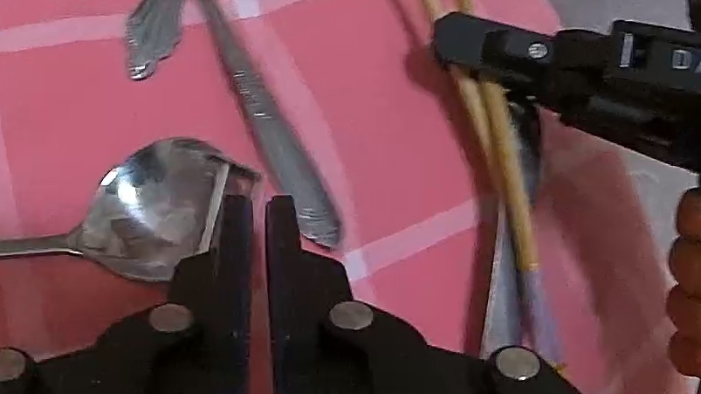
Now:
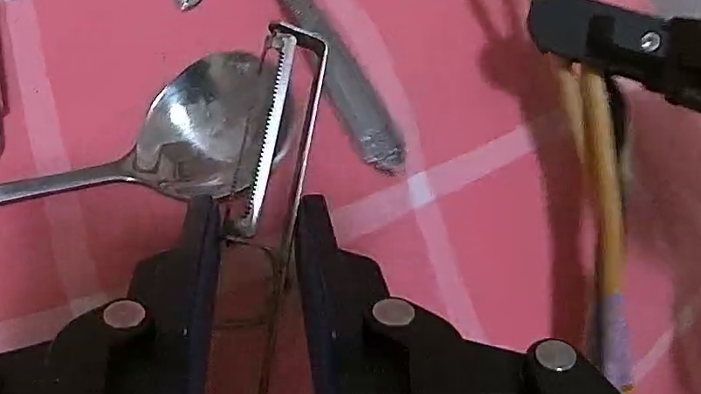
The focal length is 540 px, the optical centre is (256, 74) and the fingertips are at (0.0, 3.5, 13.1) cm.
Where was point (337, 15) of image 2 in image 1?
[283, 95]
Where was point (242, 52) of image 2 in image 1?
[190, 139]
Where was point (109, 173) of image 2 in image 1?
[58, 245]
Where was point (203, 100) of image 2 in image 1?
[151, 180]
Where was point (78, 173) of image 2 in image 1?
[28, 241]
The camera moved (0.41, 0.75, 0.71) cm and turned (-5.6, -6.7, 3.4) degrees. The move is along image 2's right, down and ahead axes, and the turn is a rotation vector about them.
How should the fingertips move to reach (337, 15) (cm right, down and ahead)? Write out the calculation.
Same point in image 1: (283, 95)
Lens distortion: small
With the camera's turn undone = (283, 95) rotated by (5.6, 6.7, -3.4) degrees = (347, 39)
Parallax in y = 39 - 15 = 24 px
Pixels from centre = 39 - 74 = -35 px
Depth = (focal length * move down - pixels from centre * move ahead) / parallax = (540 * 0.75 - (-35) * 0.71) / 24 = (405 - (-24.85)) / 24 = 429.85 / 24 = 17.9 cm
Right of the camera = (x - centre x) * depth / focal length = (337 - 256) * 17.9 / 540 = 2.7 cm
Down from the camera = (y - centre y) * depth / focal length = (15 - 74) * 17.9 / 540 = -2.0 cm
Offset = (right, down, depth) - fingertips = (2.7, -2.0, 17.9) - (0.0, 3.5, 13.1) = (2.7, -5.5, 4.8) cm
If I closed now, would that point be between the fingertips? no
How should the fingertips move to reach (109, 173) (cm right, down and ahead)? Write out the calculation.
Same point in image 1: (58, 245)
Lens distortion: too large to triangulate
Depth by eye ≈ 14.0 cm
Right of the camera ≈ -4.0 cm
Down from the camera ≈ 2.7 cm
Offset = (right, down, depth) - fingertips = (-4.0, 2.7, 14.0) - (0.0, 3.5, 13.1) = (-4.0, -0.8, 0.9) cm
If I closed now, would that point be between the fingertips? maybe
